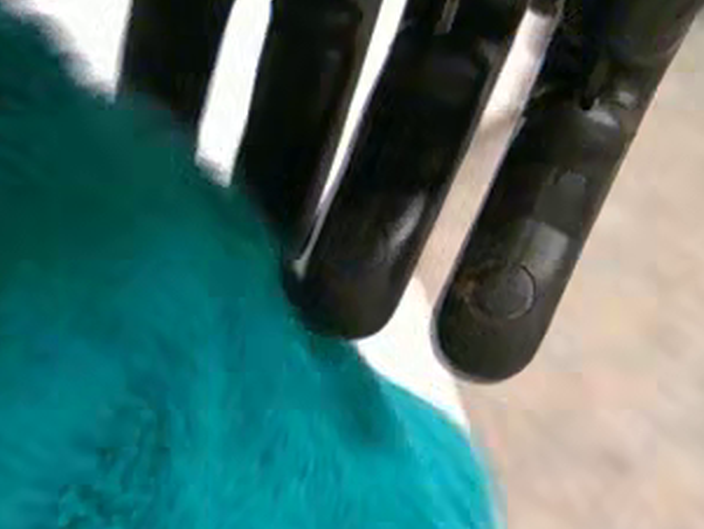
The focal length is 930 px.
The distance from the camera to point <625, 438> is 0.730m.
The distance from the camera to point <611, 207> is 0.833m.
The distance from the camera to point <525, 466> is 0.755m.
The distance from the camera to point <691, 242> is 0.785m.
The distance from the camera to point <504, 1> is 0.131m.
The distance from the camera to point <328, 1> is 0.142m.
